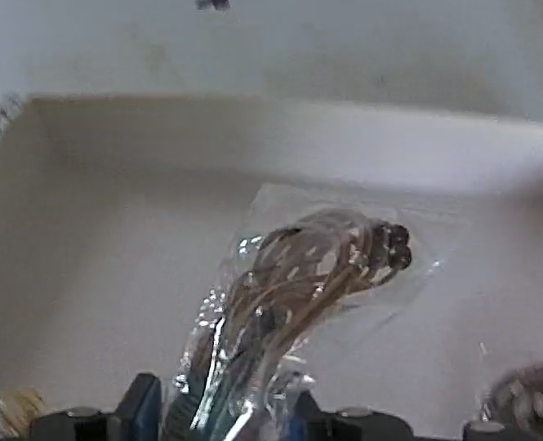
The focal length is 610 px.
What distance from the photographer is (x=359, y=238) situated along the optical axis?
0.542 feet

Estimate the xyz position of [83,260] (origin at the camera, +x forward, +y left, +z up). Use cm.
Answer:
(30.9, 9.9, -2.1)

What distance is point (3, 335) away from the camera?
28.1cm

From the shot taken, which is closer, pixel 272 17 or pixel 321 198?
pixel 321 198

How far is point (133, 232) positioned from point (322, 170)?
0.107m

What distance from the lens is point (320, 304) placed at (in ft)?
0.499

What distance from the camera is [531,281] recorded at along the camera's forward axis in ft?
0.902

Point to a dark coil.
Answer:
(537,398)

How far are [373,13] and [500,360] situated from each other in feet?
0.992

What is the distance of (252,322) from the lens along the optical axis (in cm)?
14.5

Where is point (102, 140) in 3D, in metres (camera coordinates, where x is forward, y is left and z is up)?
(0.347, 0.099, 0.048)

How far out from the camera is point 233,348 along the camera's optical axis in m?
0.139

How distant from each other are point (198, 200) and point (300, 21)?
200 mm

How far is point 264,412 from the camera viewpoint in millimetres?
131

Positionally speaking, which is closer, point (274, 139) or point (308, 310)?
point (308, 310)

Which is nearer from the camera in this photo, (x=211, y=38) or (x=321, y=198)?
(x=321, y=198)

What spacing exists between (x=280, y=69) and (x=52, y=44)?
20.5cm

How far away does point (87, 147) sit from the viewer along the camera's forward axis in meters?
0.353
